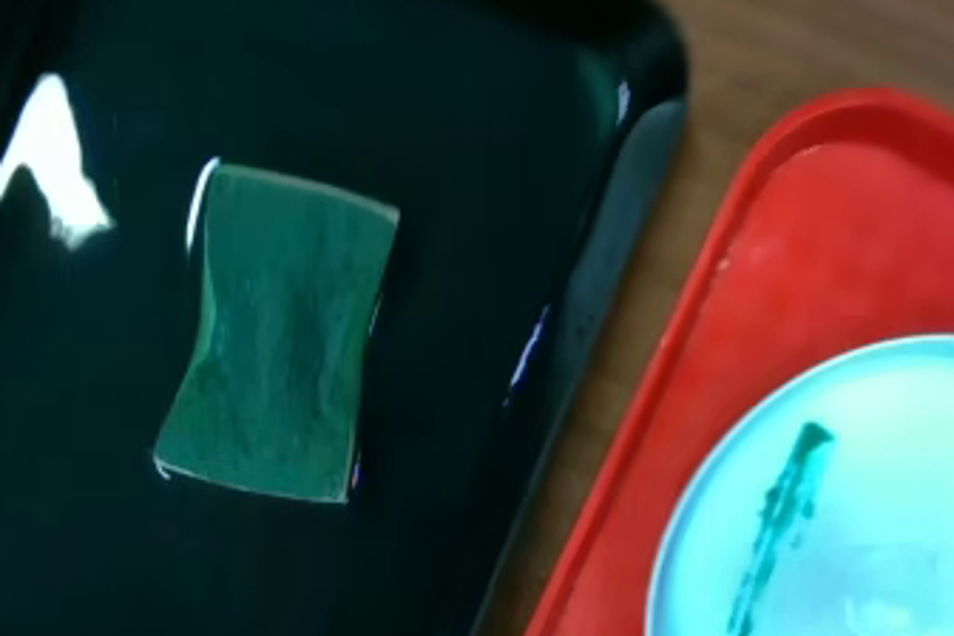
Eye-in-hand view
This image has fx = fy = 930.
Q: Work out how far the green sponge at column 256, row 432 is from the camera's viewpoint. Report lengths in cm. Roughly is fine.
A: 26 centimeters.
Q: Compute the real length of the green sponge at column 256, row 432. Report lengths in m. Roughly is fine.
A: I'd guess 0.09 meters.
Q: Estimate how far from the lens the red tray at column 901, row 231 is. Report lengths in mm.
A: I'd say 302 millimeters.
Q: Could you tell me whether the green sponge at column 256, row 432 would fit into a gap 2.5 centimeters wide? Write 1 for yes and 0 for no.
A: 0
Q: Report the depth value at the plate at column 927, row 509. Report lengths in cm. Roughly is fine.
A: Depth: 31 centimeters.
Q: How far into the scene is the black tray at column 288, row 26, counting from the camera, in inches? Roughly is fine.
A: Somewhere near 11 inches.
